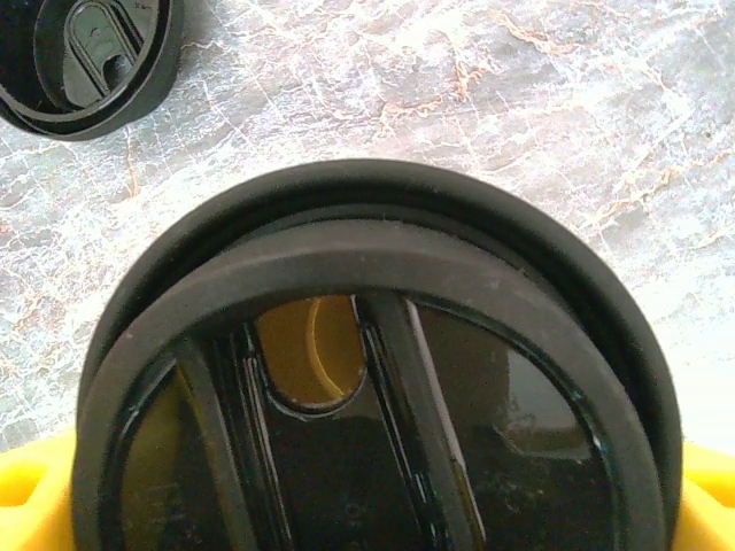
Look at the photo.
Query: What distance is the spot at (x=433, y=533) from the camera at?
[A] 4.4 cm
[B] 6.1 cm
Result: B
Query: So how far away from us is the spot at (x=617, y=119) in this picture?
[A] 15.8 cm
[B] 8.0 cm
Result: A
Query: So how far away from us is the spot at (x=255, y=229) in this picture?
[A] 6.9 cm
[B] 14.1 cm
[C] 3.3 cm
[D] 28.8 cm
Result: A
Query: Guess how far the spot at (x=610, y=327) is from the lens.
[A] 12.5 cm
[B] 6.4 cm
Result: B
